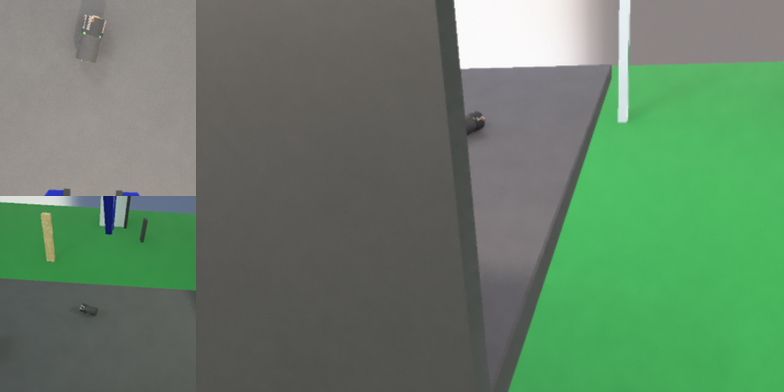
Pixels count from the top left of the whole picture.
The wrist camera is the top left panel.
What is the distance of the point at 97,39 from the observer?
31.4cm

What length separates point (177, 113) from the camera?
37.2cm

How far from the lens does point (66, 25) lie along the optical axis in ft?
1.089

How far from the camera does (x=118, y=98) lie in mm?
361

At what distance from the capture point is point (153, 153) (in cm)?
38.6

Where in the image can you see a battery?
[91, 39]

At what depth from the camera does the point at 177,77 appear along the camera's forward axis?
1.174 feet

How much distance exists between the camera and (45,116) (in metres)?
0.362
